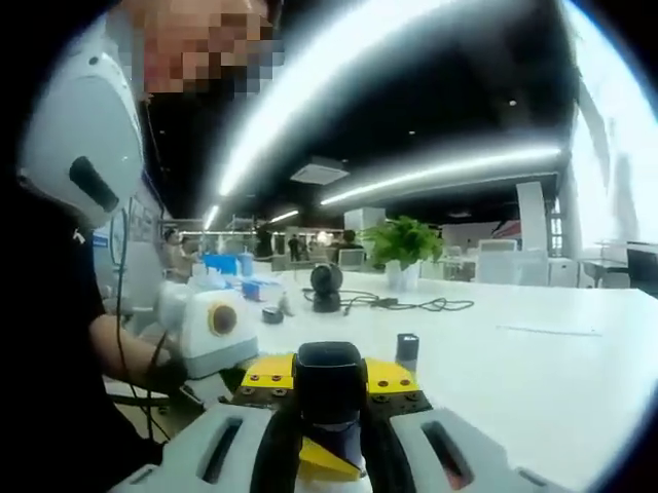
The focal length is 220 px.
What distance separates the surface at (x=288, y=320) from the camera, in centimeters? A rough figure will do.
52 centimeters
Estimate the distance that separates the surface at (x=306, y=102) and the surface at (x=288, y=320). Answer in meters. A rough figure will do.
2.51 meters
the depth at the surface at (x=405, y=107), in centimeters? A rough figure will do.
212 centimeters
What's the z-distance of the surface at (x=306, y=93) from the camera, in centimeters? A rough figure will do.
193 centimeters
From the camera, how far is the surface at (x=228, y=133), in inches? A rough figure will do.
97 inches
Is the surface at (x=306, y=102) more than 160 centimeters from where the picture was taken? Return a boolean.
true
